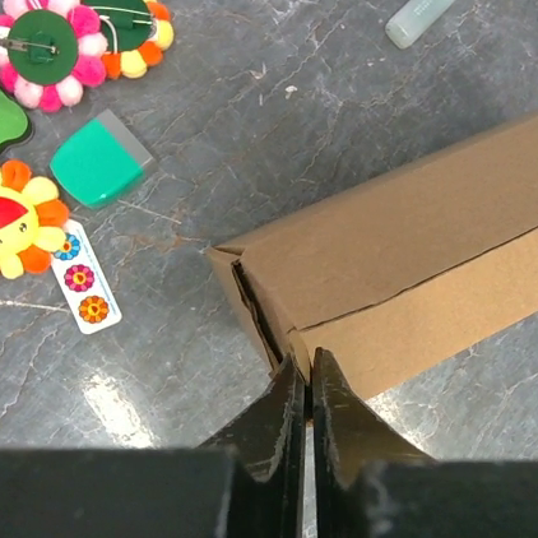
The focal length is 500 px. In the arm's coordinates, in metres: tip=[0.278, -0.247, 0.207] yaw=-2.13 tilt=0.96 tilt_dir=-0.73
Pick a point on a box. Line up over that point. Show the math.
Box: at (408, 267)
Where the gripper would land: (247, 342)
Gap right in the picture ≈ 0.033 m
Gap up in the picture ≈ 0.029 m
Picture right, in the arm's axes = (cos(yaw), sin(yaw)) = (cos(-2.13), sin(-2.13)) = (-0.531, -0.848)
Picture up, in the arm's axes = (-sin(yaw), cos(yaw)) = (0.848, -0.531)
Move = gap right × picture right + gap up × picture up = 0.033 × (-0.531, -0.848) + 0.029 × (0.848, -0.531) = (0.007, -0.043) m
Goal = tip + move = (0.278, -0.247) + (0.007, -0.043) = (0.285, -0.290) m
Distance to move = √(0.007² + (-0.043)²) = 0.044 m
Lined up before the move (within 0.02 m)? 0.044 ≥ 0.02, so no
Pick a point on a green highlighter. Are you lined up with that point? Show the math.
Green highlighter: at (102, 161)
Where the gripper would land: (247, 342)
Gap right in the picture ≈ -0.090 m
Gap up in the picture ≈ 0.110 m
Picture right, in the arm's axes = (cos(yaw), sin(yaw)) = (cos(-2.13), sin(-2.13)) = (-0.531, -0.848)
Picture up, in the arm's axes = (-sin(yaw), cos(yaw)) = (0.848, -0.531)
Move = gap right × picture right + gap up × picture up = -0.090 × (-0.531, -0.848) + 0.110 × (0.848, -0.531) = (0.141, 0.018) m
Goal = tip + move = (0.278, -0.247) + (0.141, 0.018) = (0.419, -0.229) m
Distance to move = √(0.141² + 0.018²) = 0.142 m
Lined up (within 0.02 m)? 0.142 ≥ 0.02, so no
